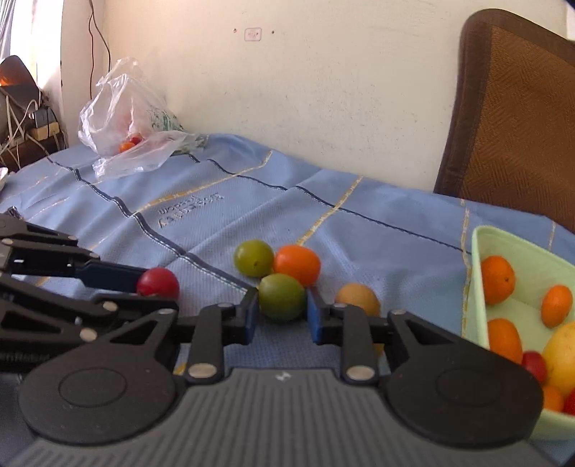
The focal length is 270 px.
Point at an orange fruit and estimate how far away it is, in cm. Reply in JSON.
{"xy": [297, 264], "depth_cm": 17.4}
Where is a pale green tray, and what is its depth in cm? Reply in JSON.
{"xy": [478, 287], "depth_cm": 11.6}
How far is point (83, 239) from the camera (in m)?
0.206
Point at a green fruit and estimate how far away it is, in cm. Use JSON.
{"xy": [253, 258], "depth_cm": 17.8}
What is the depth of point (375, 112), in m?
0.330
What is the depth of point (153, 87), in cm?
51.0
